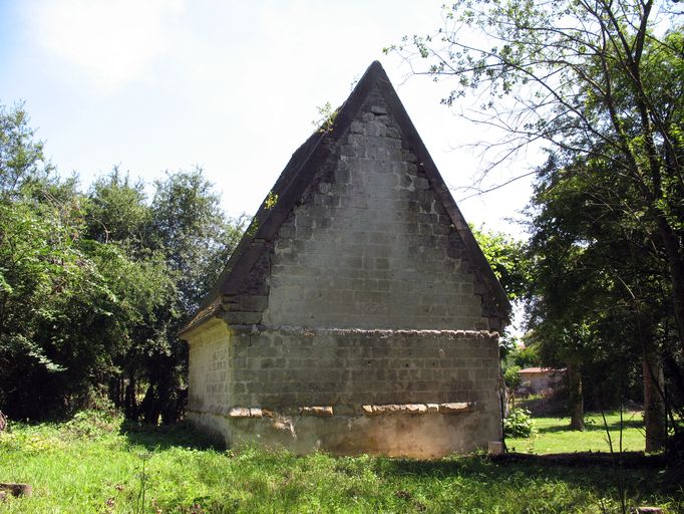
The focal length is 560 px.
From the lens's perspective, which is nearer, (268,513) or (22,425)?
(268,513)

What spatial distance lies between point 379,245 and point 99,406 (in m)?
11.5

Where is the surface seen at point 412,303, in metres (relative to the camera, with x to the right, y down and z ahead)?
(1.44, 0.95, 11.52)

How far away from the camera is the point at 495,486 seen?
25.2 ft

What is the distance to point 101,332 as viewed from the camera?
17.1 metres

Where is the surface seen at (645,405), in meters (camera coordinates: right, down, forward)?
(7.95, 3.88, 14.79)

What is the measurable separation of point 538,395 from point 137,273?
115 ft

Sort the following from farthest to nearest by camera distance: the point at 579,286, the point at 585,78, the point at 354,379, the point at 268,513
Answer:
1. the point at 579,286
2. the point at 354,379
3. the point at 585,78
4. the point at 268,513

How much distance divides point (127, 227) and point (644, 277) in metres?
19.1

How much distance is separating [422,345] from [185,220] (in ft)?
52.8

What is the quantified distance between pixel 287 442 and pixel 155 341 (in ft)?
41.2

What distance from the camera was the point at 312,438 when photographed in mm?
10375

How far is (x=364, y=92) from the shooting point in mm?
11719

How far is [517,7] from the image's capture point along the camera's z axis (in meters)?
9.12

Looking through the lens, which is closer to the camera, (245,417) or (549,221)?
(245,417)

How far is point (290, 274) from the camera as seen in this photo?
1075 centimetres

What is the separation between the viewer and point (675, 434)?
30.5 feet

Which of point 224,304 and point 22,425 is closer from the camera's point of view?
point 224,304

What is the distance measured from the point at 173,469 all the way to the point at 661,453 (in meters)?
8.90

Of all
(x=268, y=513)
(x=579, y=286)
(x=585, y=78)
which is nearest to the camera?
(x=268, y=513)

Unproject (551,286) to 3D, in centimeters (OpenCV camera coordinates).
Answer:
(499, 71, 1346)

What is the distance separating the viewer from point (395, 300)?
11.4m

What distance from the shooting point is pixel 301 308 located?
10719mm
